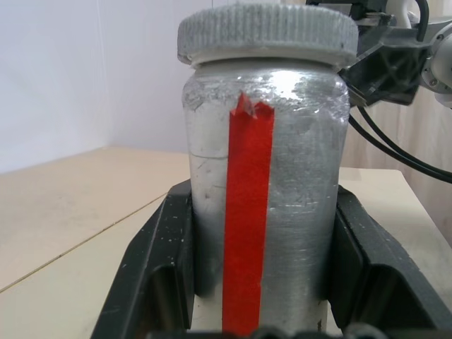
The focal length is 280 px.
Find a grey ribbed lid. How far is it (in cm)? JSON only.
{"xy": [316, 33], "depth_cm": 5.8}
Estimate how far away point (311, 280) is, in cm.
6.8
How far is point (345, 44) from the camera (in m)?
0.061
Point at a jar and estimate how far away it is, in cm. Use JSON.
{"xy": [273, 56], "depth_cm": 5.9}
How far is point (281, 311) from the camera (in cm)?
6.8
